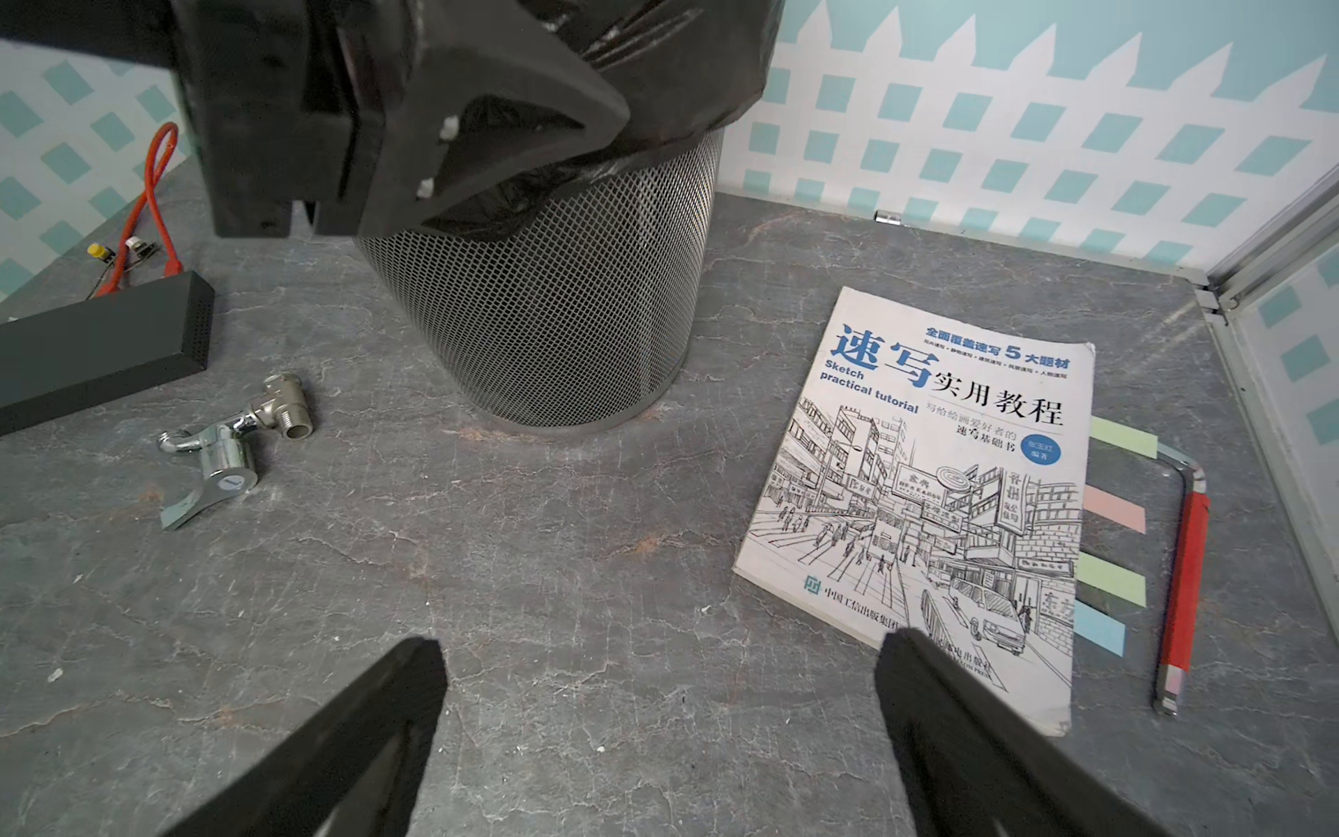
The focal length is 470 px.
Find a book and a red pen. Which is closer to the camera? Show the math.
Book: pixel (918, 515), depth ≈ 34.1 cm
Red pen: pixel (1183, 602), depth ≈ 30.1 cm
Compare the depths: 30.1 < 34.1
Closer to the camera: red pen
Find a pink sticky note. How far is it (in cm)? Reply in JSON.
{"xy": [1104, 503], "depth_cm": 34.4}
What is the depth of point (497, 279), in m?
0.23
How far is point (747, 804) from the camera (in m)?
0.26
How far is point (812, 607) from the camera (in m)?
0.31
